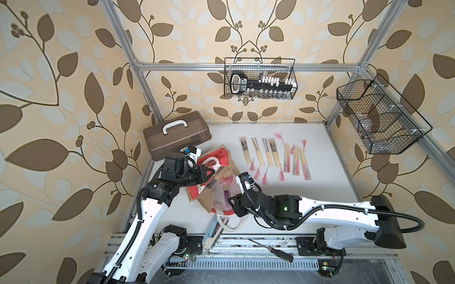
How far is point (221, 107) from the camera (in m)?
1.16
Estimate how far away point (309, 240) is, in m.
0.77
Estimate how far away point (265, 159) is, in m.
1.04
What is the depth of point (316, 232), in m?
0.70
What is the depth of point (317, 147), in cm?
108.9
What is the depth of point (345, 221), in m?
0.43
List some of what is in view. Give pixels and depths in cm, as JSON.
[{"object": "folding fan plain wood", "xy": [257, 175], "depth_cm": 96.7}, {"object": "folding fan black print", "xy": [243, 139], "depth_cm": 112.2}, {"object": "brown toolbox with white handle", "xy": [168, 136], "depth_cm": 89.5}, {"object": "black socket set holder", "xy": [285, 89], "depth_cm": 85.6}]
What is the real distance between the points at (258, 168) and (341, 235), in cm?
50.5
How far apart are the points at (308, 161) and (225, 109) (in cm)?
61.4
